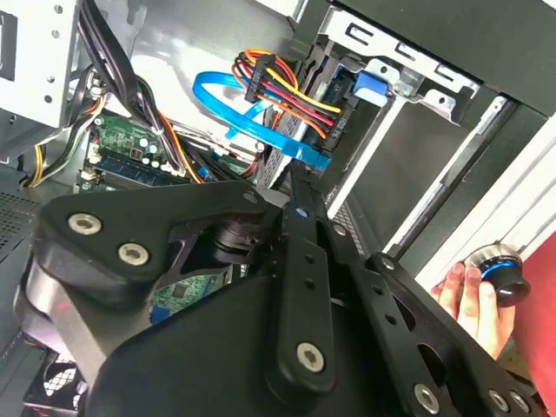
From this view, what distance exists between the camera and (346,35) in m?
0.148

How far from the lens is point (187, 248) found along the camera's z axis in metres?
0.099

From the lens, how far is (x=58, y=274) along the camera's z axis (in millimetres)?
65

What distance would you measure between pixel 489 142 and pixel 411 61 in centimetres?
6.0

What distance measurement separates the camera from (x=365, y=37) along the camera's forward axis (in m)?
0.149

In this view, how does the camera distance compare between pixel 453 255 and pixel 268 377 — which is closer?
pixel 268 377

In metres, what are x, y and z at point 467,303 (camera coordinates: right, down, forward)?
(0.234, 0.118, 0.418)

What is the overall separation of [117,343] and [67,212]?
0.029m

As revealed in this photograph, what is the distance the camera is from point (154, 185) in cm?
31.9

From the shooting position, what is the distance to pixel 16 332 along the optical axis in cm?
33.4

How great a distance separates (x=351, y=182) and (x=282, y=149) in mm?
46

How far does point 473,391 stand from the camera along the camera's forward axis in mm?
79

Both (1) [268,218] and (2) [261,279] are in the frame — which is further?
(1) [268,218]

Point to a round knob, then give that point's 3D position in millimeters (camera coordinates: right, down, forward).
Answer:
(501,270), at (271, 77, 411)

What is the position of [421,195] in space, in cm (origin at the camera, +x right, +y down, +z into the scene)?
(9.6, -0.8, 22.8)

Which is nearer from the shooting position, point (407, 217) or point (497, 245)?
point (407, 217)

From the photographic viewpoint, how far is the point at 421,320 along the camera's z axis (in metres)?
0.102

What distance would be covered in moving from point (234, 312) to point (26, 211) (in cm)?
31.5
